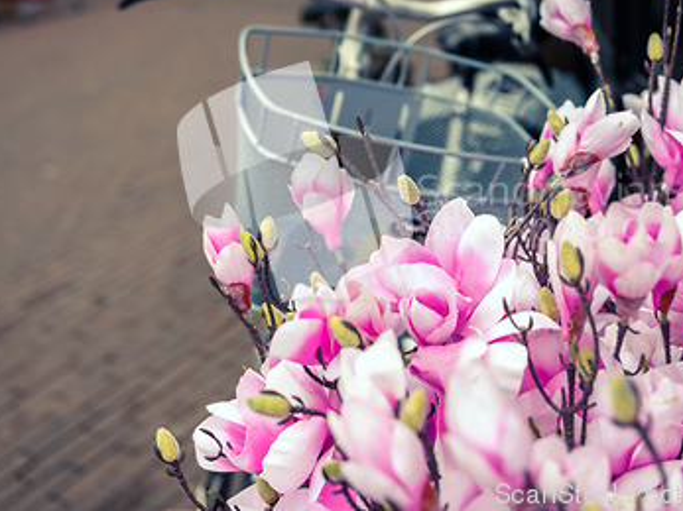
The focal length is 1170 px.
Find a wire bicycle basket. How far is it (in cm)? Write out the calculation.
Pixel: (394, 124)
Endpoints: (221, 140), (544, 116)
Apparent size = sqrt((544 - 221)^2 + (140 - 116)^2) = 324 px
Physical size ≈ 33.2 cm
Depth = focal length * physical size / apparent size = 1170 * 33.2 / 324 = 119.9 cm
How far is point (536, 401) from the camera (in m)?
0.768
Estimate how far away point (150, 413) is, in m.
2.085
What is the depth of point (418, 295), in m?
0.764
